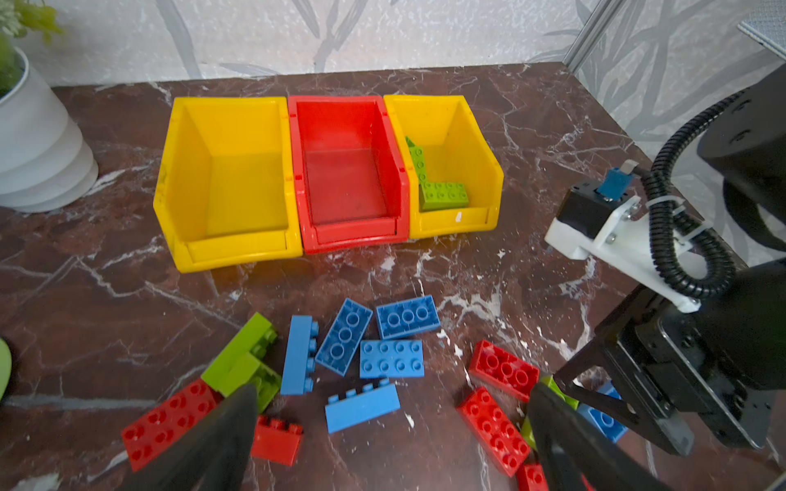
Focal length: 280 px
If the gripper is at the image centre, which way, right or left, must it move in the image to get away from the lime green brick at (258, 334)?
A: left
B: right
B
Would the yellow container at (225, 207) sit on the left once the photo is rotated through 180 degrees?
A: no
B: yes
A
